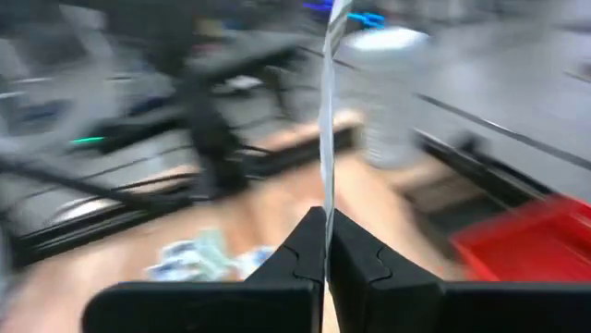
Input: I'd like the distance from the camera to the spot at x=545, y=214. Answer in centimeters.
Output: 32.7 cm.
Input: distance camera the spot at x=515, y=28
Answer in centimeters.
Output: 375.0 cm.
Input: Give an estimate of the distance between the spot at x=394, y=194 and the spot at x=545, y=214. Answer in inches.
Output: 7.6 in.
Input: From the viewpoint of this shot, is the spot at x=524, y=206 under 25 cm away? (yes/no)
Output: No.
